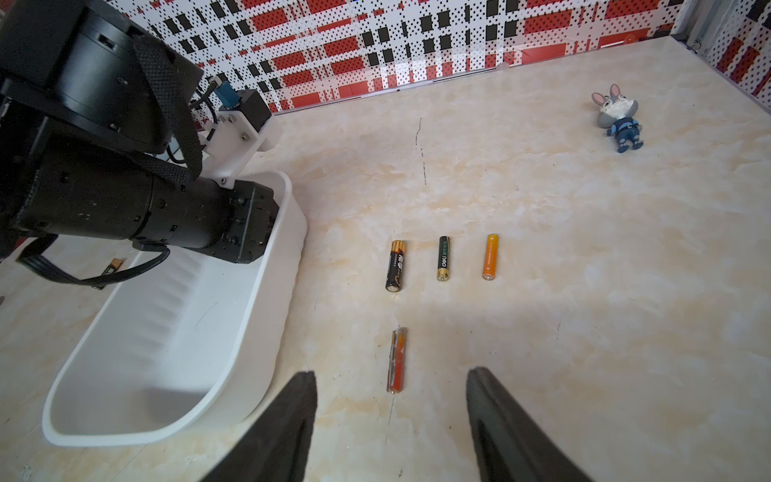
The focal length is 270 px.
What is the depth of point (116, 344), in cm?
24.8
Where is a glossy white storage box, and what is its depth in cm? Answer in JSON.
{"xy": [170, 365], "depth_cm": 27.3}
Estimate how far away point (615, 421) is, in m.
0.171
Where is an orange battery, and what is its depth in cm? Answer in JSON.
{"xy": [491, 255], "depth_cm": 25.1}
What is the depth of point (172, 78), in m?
0.158
